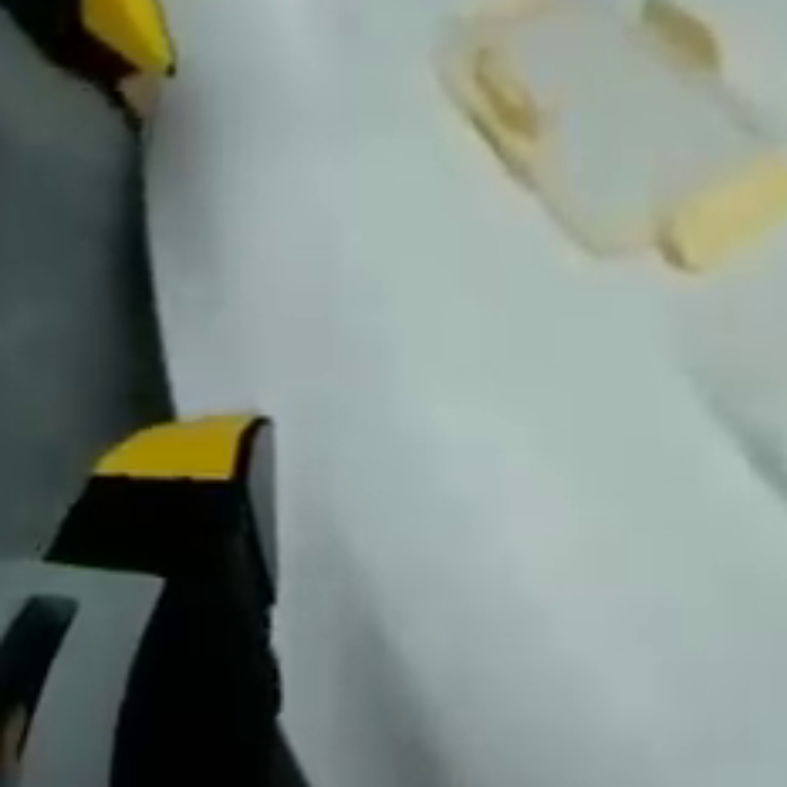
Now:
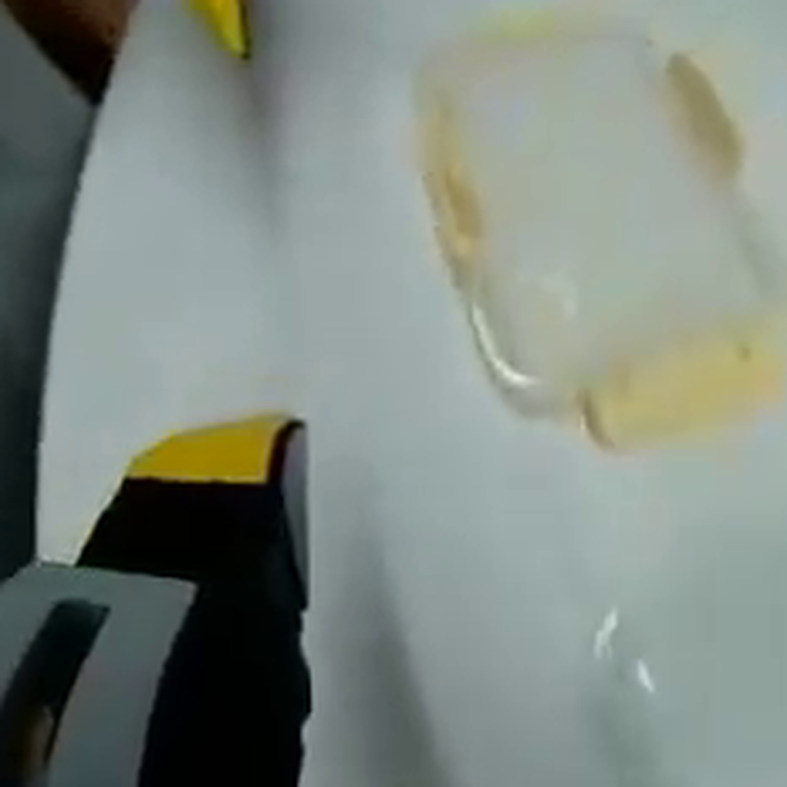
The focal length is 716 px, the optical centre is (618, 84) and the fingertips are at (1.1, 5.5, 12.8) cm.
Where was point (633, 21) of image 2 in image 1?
out of view
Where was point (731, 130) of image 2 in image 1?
[716, 36]
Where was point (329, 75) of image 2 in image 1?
[354, 56]
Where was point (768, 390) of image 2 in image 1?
out of view
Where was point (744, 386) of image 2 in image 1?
[776, 212]
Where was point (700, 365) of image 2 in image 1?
[736, 203]
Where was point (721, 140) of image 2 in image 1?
[708, 48]
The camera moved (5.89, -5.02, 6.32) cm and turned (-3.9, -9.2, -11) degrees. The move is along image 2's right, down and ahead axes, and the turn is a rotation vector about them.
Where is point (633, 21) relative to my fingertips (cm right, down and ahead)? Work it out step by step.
In image 1: out of view, so can't triangulate
Depth ≈ 35.7 cm
Right of the camera = (x − centre x) × depth ÷ focal length = (633 − 618) × 35.7 ÷ 716 = 0.7 cm
Down from the camera = (y − centre y) × depth ÷ focal length = (21 − 84) × 35.7 ÷ 716 = -3.1 cm
Offset = (right, down, depth) − fingertips = (0.7, -3.1, 35.7) − (1.1, 5.5, 12.8) = (-0.4, -8.6, 22.9) cm
If I closed now, would that point be between the fingertips? no
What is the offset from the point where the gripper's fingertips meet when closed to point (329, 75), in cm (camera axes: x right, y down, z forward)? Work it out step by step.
In image 1: (354, 56)
Lens distortion: large, but it has little effect on this depth
With the camera's turn undone = (354, 56) rotated by (3.9, 9.2, 11) degrees = (491, -28)
Shift in x = 491 − 329 = 162 px
Pixels from centre = 491 − 618 = -127 px
Depth = (focal length × move right − pixels from centre × move ahead) ÷ shift = (716 × 5.89 − (-127) × 6.32) ÷ 162 = (4217.24 − (-802.64)) ÷ 162 = 5019.88 ÷ 162 = 31.0 cm
Right of the camera ≈ -13.3 cm
Down from the camera ≈ -0.4 cm
Offset = (right, down, depth) − fingertips = (-13.3, -0.4, 31.0) − (1.1, 5.5, 12.8) = (-14.4, -5.9, 18.2) cm
If I closed now, would that point be between the fingertips? no
